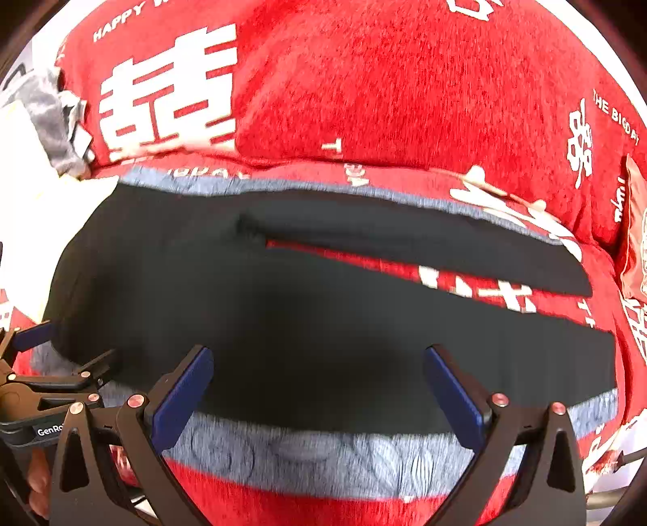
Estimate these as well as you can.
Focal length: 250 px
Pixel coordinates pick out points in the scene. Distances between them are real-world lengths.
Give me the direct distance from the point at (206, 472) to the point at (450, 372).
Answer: 15.8 cm.
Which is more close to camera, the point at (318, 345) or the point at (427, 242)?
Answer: The point at (318, 345).
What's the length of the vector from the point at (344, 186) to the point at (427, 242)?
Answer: 16.3 cm.
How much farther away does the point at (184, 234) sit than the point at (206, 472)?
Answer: 12.4 cm.
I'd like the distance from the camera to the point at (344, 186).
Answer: 33.4 cm.
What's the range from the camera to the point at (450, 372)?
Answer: 8.4 cm.
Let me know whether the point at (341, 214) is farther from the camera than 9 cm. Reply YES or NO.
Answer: YES.
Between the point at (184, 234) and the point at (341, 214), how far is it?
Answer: 16.6 cm.
